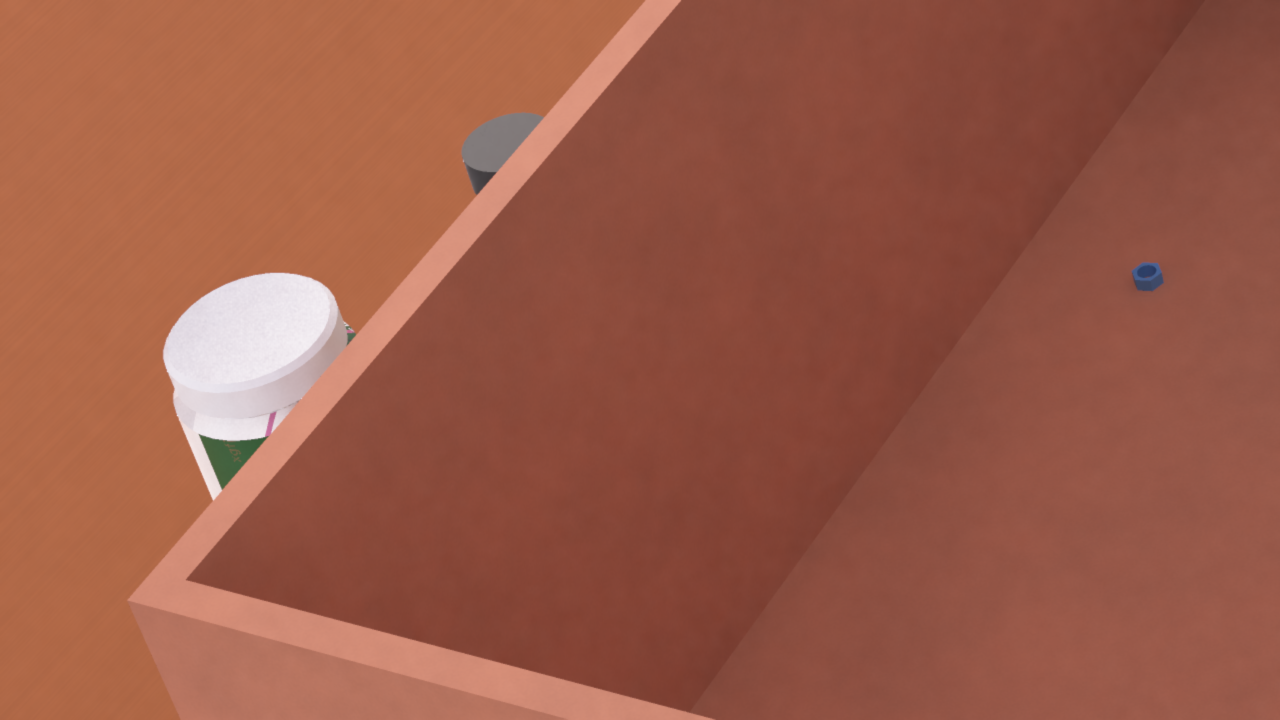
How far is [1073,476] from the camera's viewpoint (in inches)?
52.28

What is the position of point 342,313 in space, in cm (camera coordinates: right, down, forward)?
(-14.5, -2.3, 192.7)

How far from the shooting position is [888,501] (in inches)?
52.80

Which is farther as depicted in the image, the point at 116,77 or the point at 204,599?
the point at 116,77

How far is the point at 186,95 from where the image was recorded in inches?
71.01

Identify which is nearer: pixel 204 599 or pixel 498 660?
pixel 204 599

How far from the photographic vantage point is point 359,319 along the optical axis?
1938 millimetres

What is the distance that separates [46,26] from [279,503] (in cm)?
68.3

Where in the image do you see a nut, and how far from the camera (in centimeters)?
[1146,272], 139.7 centimeters

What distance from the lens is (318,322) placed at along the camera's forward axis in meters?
1.260

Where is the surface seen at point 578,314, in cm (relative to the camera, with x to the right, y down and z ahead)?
(-1.9, -1.4, 119.2)

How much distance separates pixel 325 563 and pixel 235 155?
755 mm

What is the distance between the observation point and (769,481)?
1.304m

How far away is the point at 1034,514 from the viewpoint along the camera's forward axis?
1318mm

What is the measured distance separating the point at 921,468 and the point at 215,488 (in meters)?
0.243

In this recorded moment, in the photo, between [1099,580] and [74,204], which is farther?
[74,204]

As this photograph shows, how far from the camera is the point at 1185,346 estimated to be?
1365 millimetres

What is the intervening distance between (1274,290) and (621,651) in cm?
28.6
